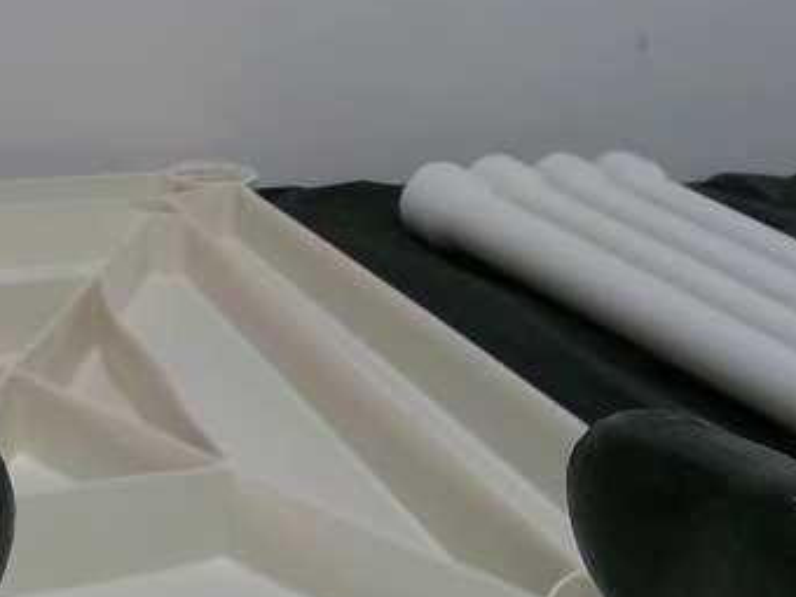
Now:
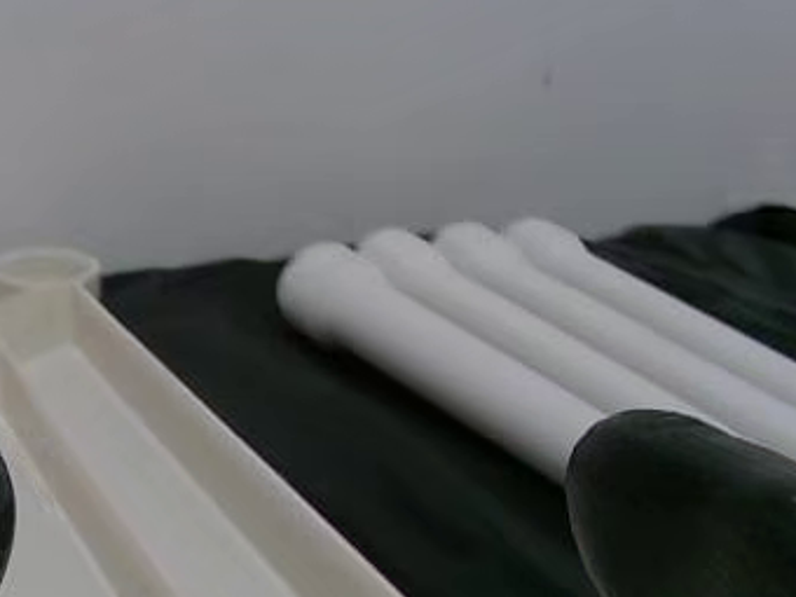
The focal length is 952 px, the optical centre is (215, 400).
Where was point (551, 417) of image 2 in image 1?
[635, 294]
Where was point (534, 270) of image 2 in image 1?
[623, 189]
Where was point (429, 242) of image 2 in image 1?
[530, 166]
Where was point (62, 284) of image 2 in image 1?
[229, 184]
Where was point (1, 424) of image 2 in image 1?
[182, 284]
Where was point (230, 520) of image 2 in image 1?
[374, 335]
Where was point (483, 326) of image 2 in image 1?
[576, 226]
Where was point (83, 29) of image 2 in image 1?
out of view
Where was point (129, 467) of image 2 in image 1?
[293, 303]
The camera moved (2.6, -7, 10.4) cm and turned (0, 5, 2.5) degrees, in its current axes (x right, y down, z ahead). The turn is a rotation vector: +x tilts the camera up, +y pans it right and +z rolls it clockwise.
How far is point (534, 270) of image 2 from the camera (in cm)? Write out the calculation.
Match in image 1: (623, 189)
Lens distortion: small
Without the rotation = (623, 189) rotated by (0, -5, -2.5) degrees = (519, 181)
Disparity in y = 181 − 270 = -89 px
Pixels from centre = 181 − 400 = -219 px
Depth = (focal length × move down − pixels from centre × move ahead) / disparity = (952 × (-7) − (-219) × 10.4) / (-89) = (-6664 − (-2277.6)) / (-89) = -4386.4 / (-89) = 49.3 cm
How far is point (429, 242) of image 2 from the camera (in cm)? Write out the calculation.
Match in image 1: (530, 166)
Lens distortion: small
Without the rotation = (530, 166) rotated by (0, -5, -2.5) degrees = (430, 160)
Disparity in y = 160 − 242 = -82 px
Pixels from centre = 160 − 400 = -240 px
Depth = (focal length × move down − pixels from centre × move ahead) / disparity = (952 × (-7) − (-240) × 10.4) / (-82) = (-6664 − (-2496)) / (-82) = -4168 / (-82) = 50.8 cm
